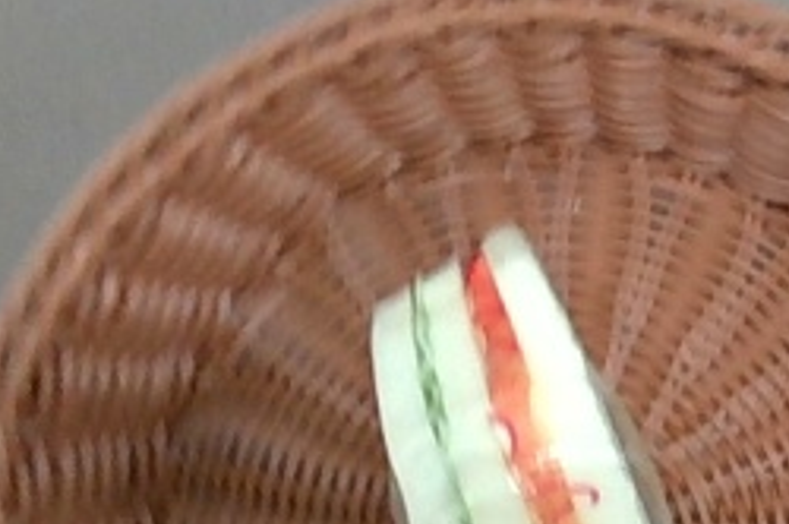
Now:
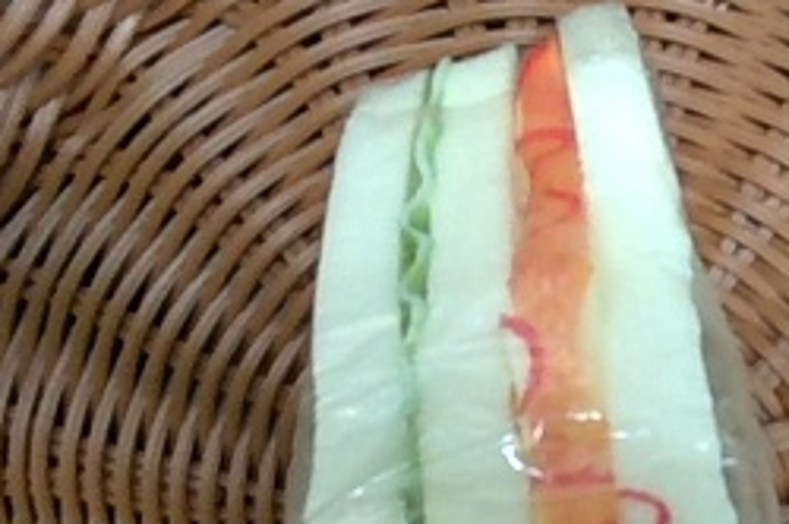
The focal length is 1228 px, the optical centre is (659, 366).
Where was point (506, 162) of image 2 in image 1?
[470, 330]
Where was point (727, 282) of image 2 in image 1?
[617, 369]
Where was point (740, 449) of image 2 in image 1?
[633, 454]
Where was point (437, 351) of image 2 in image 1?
[458, 443]
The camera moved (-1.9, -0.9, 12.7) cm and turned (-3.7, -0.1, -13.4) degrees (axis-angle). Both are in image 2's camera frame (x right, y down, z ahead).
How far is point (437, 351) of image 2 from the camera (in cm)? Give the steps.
Same point in image 1: (458, 443)
Lens distortion: small
Corrected for the turn = (458, 443) rotated by (3.7, 0.1, 13.4) degrees = (457, 316)
Parallax in y = 316 - 351 = -35 px
Pixels from centre = 316 - 366 = -50 px
Depth = (focal length * move down - pixels from centre * move ahead) / parallax = (1228 * (-0.9) - (-50) * 12.7) / (-35) = (-1105.2 - (-635)) / (-35) = -470.2 / (-35) = 13.4 cm
